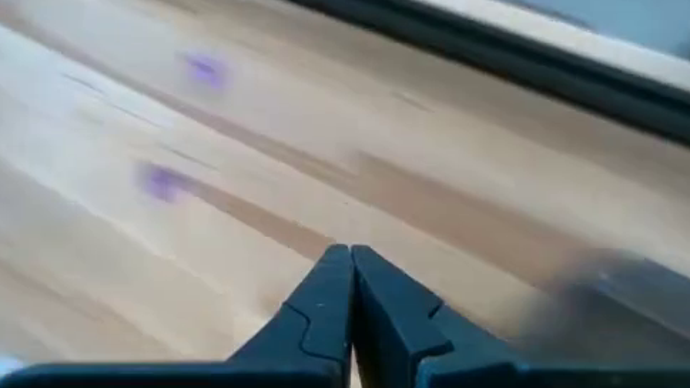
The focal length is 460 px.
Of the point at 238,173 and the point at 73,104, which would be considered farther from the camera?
the point at 73,104

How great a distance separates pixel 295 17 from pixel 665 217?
0.235 meters

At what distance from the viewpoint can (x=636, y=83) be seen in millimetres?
243

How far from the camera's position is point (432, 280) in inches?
10.24

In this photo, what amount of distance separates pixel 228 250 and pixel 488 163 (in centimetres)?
16.1

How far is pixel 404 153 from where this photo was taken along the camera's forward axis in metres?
0.271

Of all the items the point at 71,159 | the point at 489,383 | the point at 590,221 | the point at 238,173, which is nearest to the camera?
the point at 489,383

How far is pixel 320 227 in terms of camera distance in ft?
0.901

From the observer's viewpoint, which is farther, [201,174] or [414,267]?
[201,174]

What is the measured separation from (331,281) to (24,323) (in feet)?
1.033

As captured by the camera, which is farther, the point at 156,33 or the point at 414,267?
the point at 156,33

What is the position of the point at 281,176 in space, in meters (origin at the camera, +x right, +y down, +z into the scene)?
(-0.039, -0.011, 0.282)

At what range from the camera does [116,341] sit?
0.943 ft

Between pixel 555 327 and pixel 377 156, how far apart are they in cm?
13.0

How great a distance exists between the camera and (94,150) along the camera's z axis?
30.8 cm

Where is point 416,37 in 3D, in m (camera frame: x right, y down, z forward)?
(0.042, -0.092, 0.275)

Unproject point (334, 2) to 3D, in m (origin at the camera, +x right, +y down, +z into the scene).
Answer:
(-0.007, -0.119, 0.285)

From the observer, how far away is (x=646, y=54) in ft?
0.808

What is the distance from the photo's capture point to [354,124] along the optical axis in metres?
0.279

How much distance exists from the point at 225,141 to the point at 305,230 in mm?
78

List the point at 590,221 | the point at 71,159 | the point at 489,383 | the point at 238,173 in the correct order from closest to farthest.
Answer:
1. the point at 489,383
2. the point at 590,221
3. the point at 238,173
4. the point at 71,159

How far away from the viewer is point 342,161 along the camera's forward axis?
277 millimetres

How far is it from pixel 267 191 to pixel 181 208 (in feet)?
0.193
